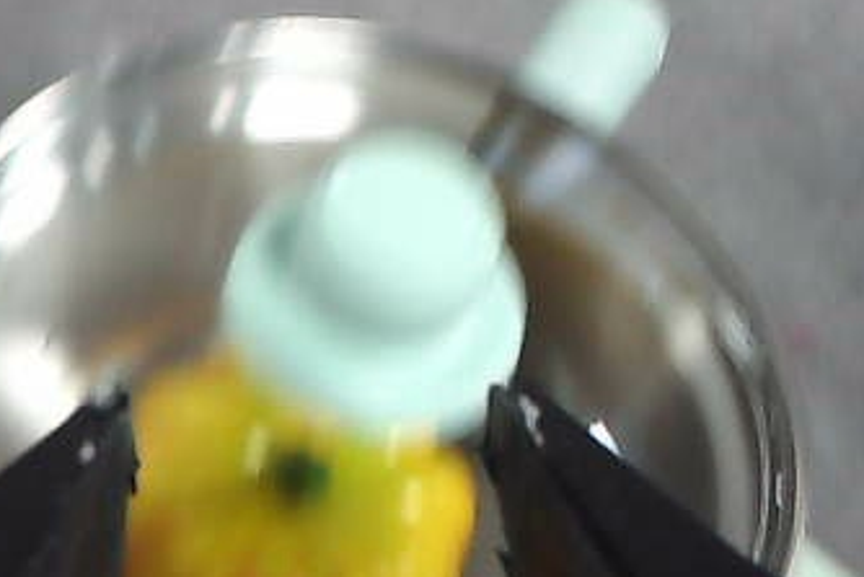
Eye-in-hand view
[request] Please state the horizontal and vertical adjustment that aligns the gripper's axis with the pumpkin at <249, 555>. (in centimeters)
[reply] left by 1.3 centimeters / down by 6.8 centimeters
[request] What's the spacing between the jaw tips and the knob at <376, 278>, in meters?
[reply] 0.048 meters
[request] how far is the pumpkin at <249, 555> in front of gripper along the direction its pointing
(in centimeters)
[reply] 6.0 centimeters
